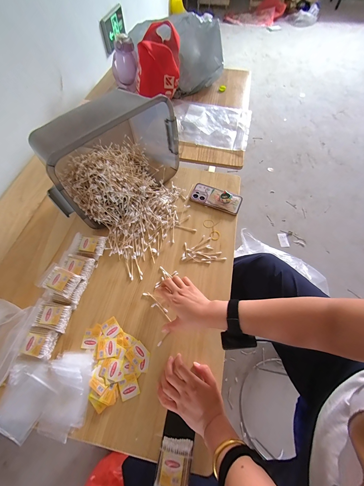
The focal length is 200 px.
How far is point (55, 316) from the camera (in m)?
0.473
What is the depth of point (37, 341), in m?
0.451
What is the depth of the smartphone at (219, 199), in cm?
67.1
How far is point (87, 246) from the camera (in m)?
0.565
